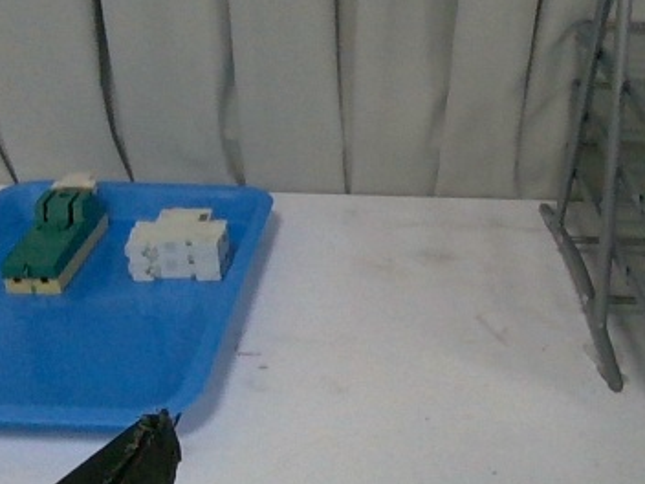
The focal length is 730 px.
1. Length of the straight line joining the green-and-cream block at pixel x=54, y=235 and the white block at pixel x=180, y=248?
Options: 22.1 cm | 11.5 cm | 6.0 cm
11.5 cm
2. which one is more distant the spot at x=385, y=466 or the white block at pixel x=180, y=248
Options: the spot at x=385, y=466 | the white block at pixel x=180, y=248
the white block at pixel x=180, y=248
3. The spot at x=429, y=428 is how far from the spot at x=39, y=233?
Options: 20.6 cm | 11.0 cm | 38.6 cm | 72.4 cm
38.6 cm
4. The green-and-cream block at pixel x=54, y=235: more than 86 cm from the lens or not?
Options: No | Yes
No
